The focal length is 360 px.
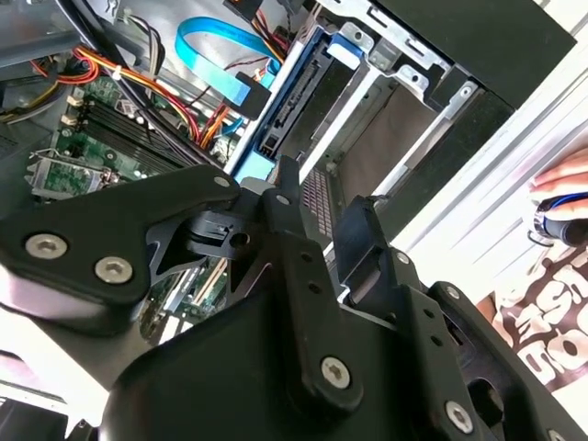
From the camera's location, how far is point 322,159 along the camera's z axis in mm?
369

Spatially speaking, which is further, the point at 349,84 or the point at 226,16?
the point at 226,16

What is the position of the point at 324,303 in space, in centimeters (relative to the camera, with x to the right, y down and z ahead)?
(0.7, 1.8, 7.8)

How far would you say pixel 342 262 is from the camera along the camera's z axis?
138mm

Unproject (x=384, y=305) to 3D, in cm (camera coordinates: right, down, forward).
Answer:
(2.6, 2.5, 10.4)

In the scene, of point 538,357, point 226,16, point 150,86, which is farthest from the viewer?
point 538,357

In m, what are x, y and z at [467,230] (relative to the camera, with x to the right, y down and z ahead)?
(0.202, 0.014, 0.419)

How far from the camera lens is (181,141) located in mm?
283

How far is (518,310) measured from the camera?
62.9 cm

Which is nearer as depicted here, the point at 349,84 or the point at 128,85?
the point at 349,84

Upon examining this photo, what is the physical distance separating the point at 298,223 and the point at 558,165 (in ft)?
1.235

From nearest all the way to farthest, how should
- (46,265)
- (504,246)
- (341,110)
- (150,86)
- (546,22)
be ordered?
(46,265) < (546,22) < (341,110) < (150,86) < (504,246)

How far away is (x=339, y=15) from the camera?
0.520ft

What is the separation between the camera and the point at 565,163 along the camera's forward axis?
0.357 metres

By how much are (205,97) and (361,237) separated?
0.865 ft

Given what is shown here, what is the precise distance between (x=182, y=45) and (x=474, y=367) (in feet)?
0.521

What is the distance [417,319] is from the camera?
8.8 cm

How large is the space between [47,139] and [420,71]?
349mm

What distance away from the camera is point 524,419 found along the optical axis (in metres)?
0.079

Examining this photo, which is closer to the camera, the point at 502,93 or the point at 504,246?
the point at 502,93

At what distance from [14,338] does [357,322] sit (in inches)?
2.76

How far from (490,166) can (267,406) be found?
390 millimetres

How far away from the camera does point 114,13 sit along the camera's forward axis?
25.4cm
